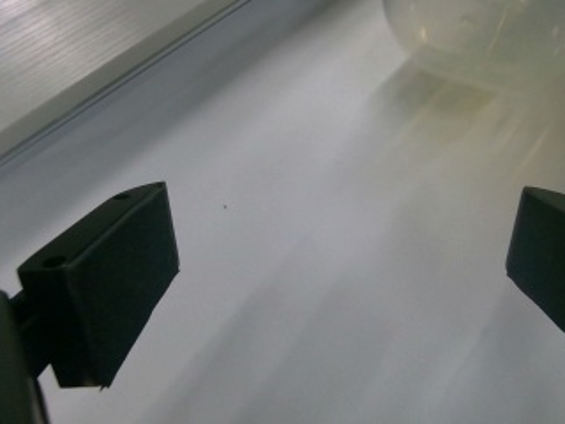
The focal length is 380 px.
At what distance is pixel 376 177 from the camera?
15.7cm

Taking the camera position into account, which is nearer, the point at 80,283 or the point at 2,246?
the point at 80,283

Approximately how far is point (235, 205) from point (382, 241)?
5.9cm

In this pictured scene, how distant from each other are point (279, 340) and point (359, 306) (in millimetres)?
29

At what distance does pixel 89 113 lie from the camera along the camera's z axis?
0.189 meters

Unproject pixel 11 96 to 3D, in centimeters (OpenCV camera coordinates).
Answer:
(-11.9, -5.1, 18.0)

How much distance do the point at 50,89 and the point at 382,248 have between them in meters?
0.161

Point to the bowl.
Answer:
[507,45]

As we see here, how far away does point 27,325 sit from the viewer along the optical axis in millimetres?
65

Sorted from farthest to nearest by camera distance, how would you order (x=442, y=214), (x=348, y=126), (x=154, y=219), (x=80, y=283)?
(x=348, y=126)
(x=442, y=214)
(x=154, y=219)
(x=80, y=283)

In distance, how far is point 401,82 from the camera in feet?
0.601

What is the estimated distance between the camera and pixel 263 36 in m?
0.208

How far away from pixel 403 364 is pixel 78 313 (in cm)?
9.6

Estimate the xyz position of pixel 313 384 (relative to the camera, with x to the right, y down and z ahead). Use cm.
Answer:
(1.0, 5.4, 12.1)

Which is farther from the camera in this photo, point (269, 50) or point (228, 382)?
point (269, 50)

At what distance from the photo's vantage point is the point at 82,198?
165 mm

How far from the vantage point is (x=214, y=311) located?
135 mm

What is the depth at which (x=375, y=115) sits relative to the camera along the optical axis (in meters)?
0.174
